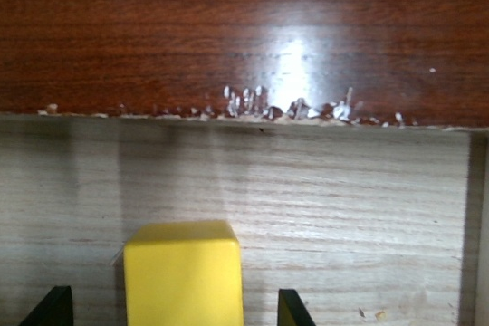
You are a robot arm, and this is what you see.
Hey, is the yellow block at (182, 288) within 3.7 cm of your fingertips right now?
Yes

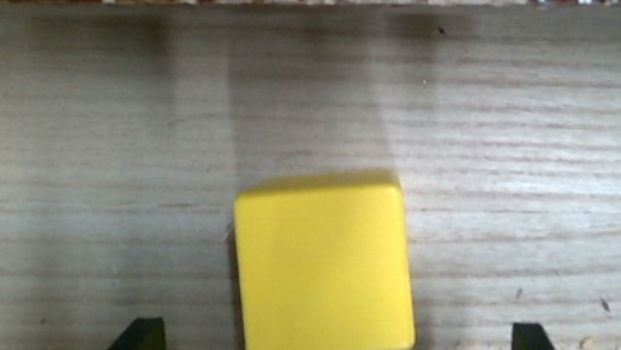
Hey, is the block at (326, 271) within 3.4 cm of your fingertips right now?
Yes

